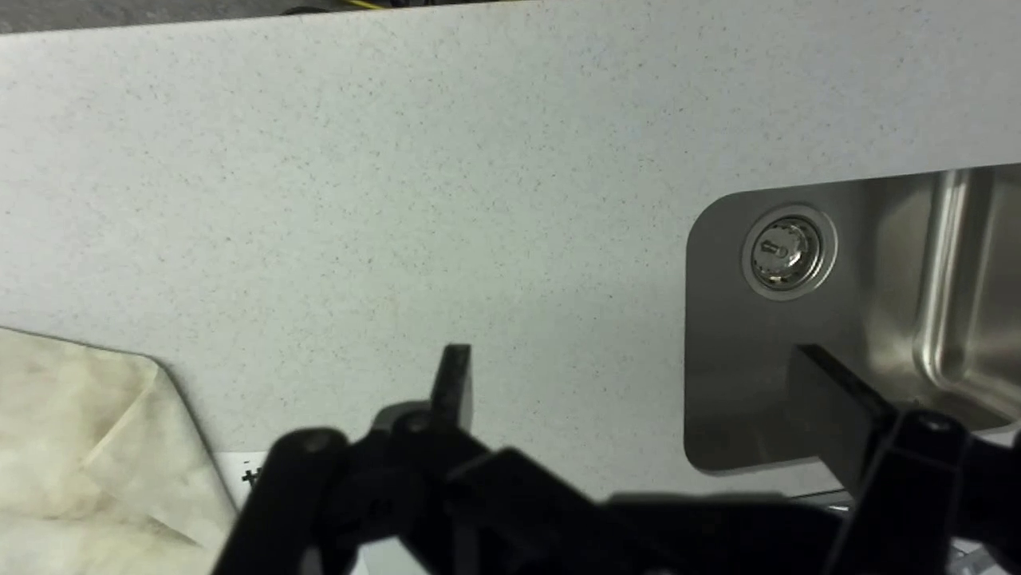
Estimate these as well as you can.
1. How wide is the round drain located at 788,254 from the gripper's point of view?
10.8 centimetres
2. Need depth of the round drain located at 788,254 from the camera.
65.2 centimetres
